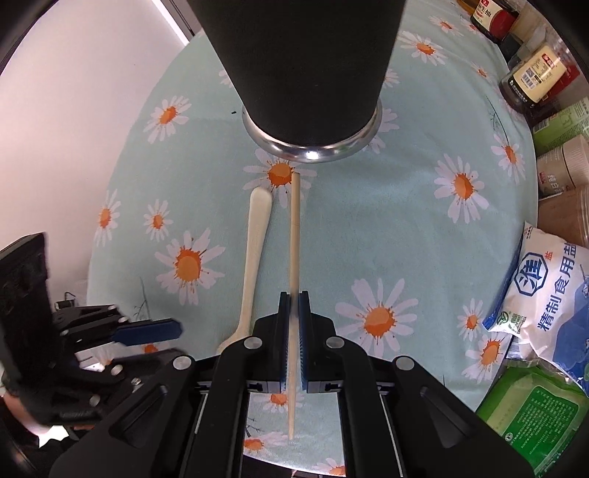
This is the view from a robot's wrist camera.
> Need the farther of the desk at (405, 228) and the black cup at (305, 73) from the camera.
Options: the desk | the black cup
the desk
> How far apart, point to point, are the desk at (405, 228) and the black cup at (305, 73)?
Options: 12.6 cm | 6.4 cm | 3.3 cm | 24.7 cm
12.6 cm
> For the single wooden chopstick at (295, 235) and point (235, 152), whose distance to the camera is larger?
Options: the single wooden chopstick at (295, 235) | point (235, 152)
point (235, 152)
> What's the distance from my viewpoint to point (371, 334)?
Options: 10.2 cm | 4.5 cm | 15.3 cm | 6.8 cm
15.3 cm
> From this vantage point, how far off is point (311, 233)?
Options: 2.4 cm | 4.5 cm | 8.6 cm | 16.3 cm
16.3 cm
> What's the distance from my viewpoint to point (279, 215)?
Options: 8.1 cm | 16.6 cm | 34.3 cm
16.6 cm
